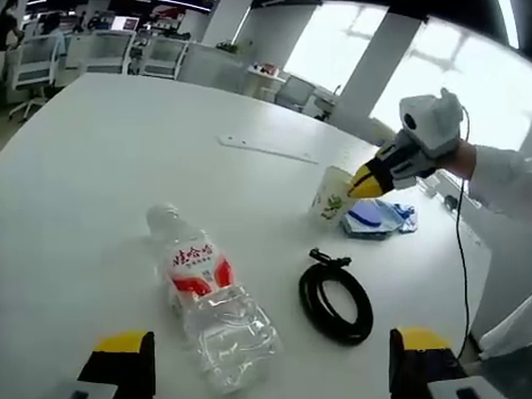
If the robot collected items in top-down order as shown in the photo, which of the bottle at pixel (233, 338) or the white paper cup would be collected earlier?
The white paper cup
If you slide a card upward over the picture from the bottom, which of the bottle at pixel (233, 338) or the white paper cup disappears sooner?
The bottle
Which would a tape measure from the camera show a smaller reading for, the bottle at pixel (233, 338) or the white paper cup?
The bottle
If they were exactly equal in size, which would fill more of the frame: the bottle at pixel (233, 338) or the white paper cup?
The bottle
Reading this image like a line of Arabic text, which would you reach first, the bottle at pixel (233, 338) or the white paper cup?
The white paper cup
